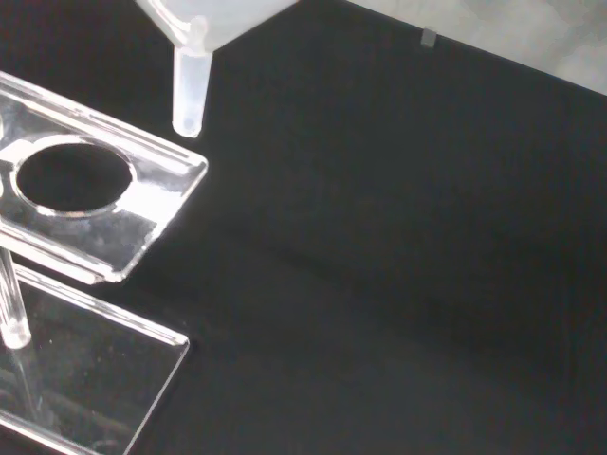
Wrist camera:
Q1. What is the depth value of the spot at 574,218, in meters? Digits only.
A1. 0.593

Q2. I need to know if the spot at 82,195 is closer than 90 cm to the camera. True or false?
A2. True

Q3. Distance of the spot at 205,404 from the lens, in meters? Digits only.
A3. 0.379

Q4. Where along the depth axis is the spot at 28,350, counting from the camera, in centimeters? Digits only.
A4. 37.4

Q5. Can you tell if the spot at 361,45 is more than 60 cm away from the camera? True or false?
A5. True

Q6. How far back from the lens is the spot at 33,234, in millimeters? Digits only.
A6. 214

